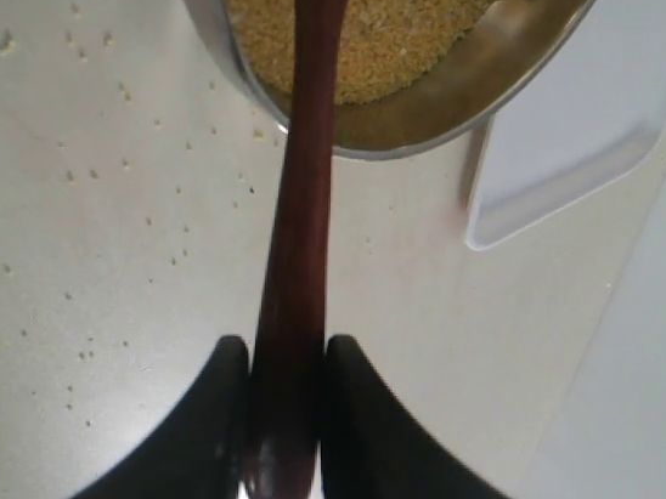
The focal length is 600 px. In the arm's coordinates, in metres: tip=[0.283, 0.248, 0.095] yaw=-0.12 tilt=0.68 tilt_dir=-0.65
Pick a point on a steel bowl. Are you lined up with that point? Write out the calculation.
Steel bowl: pixel (474, 90)
Spot straight below the gripper: (95, 146)
Gap right in the image ≈ 0.097 m
Gap up in the image ≈ 0.019 m
Image right, in the arm's axes = (cos(yaw), sin(yaw)) = (cos(-0.12), sin(-0.12)) = (0.993, -0.120)
Image up, in the arm's axes = (-sin(yaw), cos(yaw)) = (0.120, 0.993)
Move = gap right × image right + gap up × image up = 0.097 × (0.993, -0.120) + 0.019 × (0.120, 0.993) = (0.099, 0.007) m
Goal = tip + move = (0.283, 0.248) + (0.099, 0.007) = (0.382, 0.255) m
Distance to move = √(0.099² + 0.007²) = 0.099 m
Lined up (within 0.02 m)? 0.099 ≥ 0.02, so no
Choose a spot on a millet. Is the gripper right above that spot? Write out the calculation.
Millet: pixel (413, 29)
Spot straight below the gripper: (95, 146)
Gap right in the image ≈ 0.084 m
Gap up in the image ≈ 0.034 m
Image right, in the arm's axes = (cos(yaw), sin(yaw)) = (cos(-0.12), sin(-0.12)) = (0.993, -0.120)
Image up, in the arm's axes = (-sin(yaw), cos(yaw)) = (0.120, 0.993)
Move = gap right × image right + gap up × image up = 0.084 × (0.993, -0.120) + 0.034 × (0.120, 0.993) = (0.087, 0.024) m
Goal = tip + move = (0.283, 0.248) + (0.087, 0.024) = (0.370, 0.272) m
Distance to move = √(0.087² + 0.024²) = 0.090 m
Lined up (within 0.02 m)? 0.090 ≥ 0.02, so no
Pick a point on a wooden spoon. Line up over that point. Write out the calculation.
Wooden spoon: pixel (305, 137)
Spot straight below the gripper: (95, 146)
Gap right in the image ≈ 0.015 m
Gap up in the image ≈ 0.042 m
Image right, in the arm's axes = (cos(yaw), sin(yaw)) = (cos(-0.12), sin(-0.12)) = (0.993, -0.120)
Image up, in the arm's axes = (-sin(yaw), cos(yaw)) = (0.120, 0.993)
Move = gap right × image right + gap up × image up = 0.015 × (0.993, -0.120) + 0.042 × (0.120, 0.993) = (0.020, 0.040) m
Goal = tip + move = (0.283, 0.248) + (0.020, 0.040) = (0.303, 0.288) m
Distance to move = √(0.020² + 0.040²) = 0.045 m
Lined up already (within 0.02 m)? 0.045 ≥ 0.02, so no
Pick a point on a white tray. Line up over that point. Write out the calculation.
White tray: pixel (560, 186)
Spot straight below the gripper: (95, 146)
Gap right in the image ≈ 0.285 m
Gap up in the image ≈ -0.121 m
Image right, in the arm's axes = (cos(yaw), sin(yaw)) = (cos(-0.12), sin(-0.12)) = (0.993, -0.120)
Image up, in the arm's axes = (-sin(yaw), cos(yaw)) = (0.120, 0.993)
Move = gap right × image right + gap up × image up = 0.285 × (0.993, -0.120) + (-0.121) × (0.120, 0.993) = (0.268, -0.154) m
Goal = tip + move = (0.283, 0.248) + (0.268, -0.154) = (0.551, 0.094) m
Distance to move = √(0.268² + (-0.154)²) = 0.309 m
Lined up already (within 0.02 m)? 0.309 ≥ 0.02, so no
